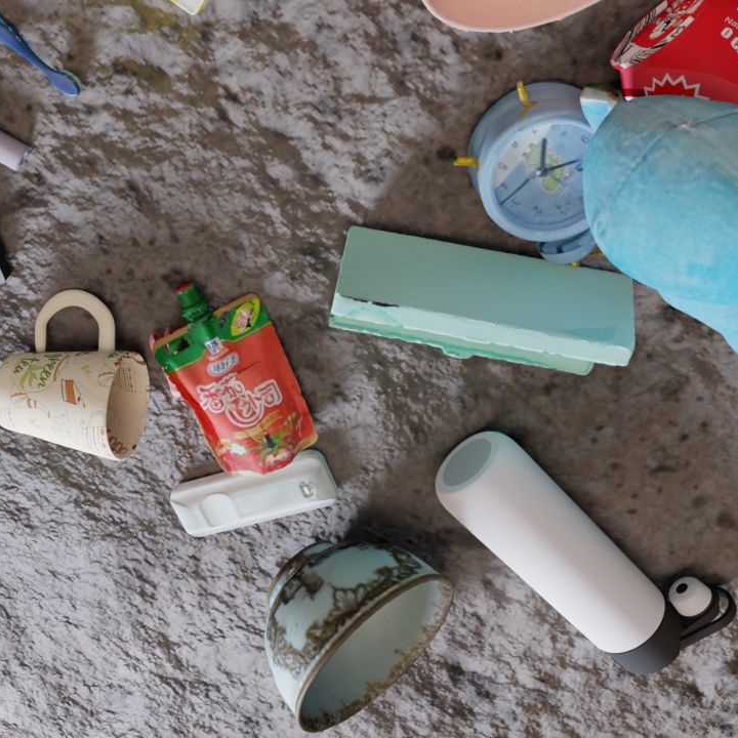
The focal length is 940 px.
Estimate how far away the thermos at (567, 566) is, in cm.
69.3
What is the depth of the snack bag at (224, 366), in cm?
69.0
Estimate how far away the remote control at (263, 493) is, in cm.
74.9
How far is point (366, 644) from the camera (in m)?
0.685
